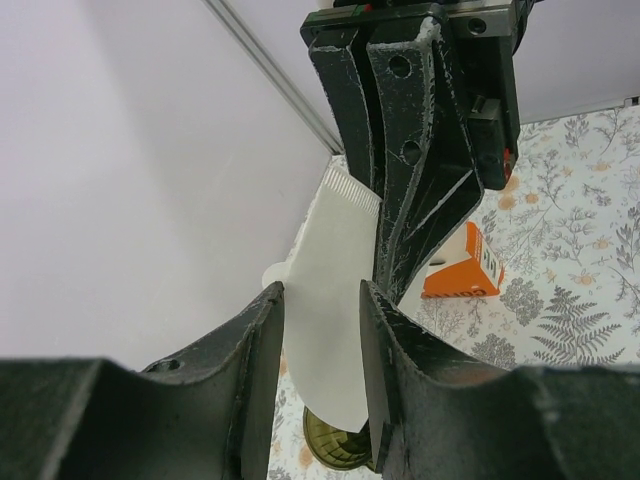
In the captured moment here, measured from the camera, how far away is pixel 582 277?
0.533m

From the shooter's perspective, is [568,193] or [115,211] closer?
[568,193]

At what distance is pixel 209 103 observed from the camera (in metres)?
0.798

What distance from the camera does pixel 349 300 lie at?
0.551ft

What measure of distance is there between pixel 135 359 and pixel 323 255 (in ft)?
2.142

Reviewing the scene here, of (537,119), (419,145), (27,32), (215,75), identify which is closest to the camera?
(419,145)

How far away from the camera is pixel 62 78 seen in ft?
2.002

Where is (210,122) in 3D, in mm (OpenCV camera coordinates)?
(-236, -243, 799)

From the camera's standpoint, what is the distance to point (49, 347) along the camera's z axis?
0.586 meters

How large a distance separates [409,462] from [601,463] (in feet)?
0.159

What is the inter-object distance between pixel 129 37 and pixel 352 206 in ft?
2.378

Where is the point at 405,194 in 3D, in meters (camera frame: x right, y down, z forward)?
(0.032, -0.019, 0.157)

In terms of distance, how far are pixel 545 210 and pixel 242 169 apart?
591mm

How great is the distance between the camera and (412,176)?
15.3 cm

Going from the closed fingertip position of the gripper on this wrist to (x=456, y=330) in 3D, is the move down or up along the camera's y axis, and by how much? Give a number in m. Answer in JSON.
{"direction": "down", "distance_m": 0.117}

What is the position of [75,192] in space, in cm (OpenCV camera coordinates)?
(-39.9, -7.7, 61.8)

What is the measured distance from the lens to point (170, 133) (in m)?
0.736

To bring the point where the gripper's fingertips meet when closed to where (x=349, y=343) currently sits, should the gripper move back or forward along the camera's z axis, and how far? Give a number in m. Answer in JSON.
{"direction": "forward", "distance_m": 0.026}

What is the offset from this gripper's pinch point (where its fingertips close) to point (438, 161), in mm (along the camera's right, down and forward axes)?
(54, -56, 31)

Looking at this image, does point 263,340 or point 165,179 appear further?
point 165,179

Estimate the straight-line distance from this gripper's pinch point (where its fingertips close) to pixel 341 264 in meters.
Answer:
0.017

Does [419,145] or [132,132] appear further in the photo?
[132,132]

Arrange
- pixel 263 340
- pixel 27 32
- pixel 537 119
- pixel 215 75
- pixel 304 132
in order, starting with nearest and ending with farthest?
1. pixel 263 340
2. pixel 27 32
3. pixel 537 119
4. pixel 215 75
5. pixel 304 132

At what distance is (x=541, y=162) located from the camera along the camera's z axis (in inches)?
26.24

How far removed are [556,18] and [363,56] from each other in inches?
25.74

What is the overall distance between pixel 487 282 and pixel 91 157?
651 millimetres

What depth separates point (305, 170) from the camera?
1.001 metres
